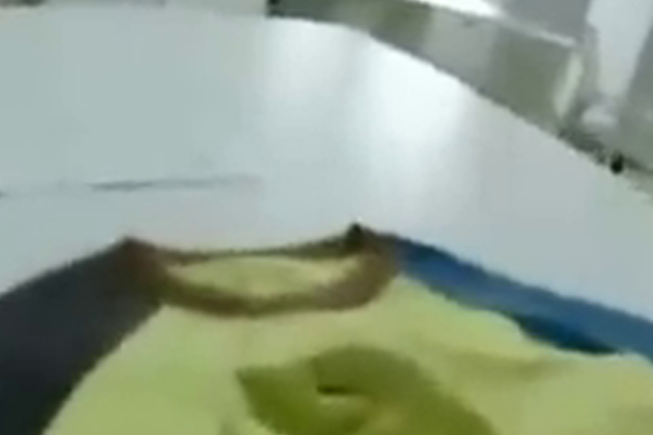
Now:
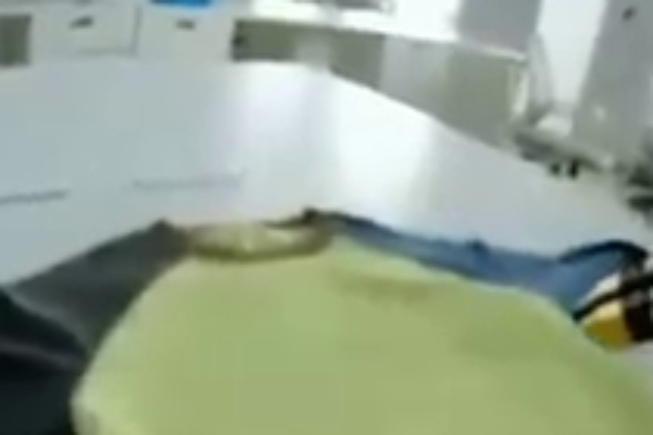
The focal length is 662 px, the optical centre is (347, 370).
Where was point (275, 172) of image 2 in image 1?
[301, 167]
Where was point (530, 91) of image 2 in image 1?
[578, 81]
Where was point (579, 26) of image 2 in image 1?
[632, 19]
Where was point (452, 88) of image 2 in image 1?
[498, 68]
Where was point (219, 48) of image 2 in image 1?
[253, 2]
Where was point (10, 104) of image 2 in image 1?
out of view
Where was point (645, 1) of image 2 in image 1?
out of view
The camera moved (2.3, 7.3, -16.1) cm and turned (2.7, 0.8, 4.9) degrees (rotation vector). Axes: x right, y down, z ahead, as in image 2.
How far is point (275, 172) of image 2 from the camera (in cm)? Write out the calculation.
In image 1: (301, 167)
Lens distortion: too large to triangulate
Depth by eye ≈ 59.1 cm
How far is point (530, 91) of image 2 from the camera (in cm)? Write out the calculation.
In image 1: (578, 81)
Lens distortion: too large to triangulate
Depth by eye ≈ 330.9 cm
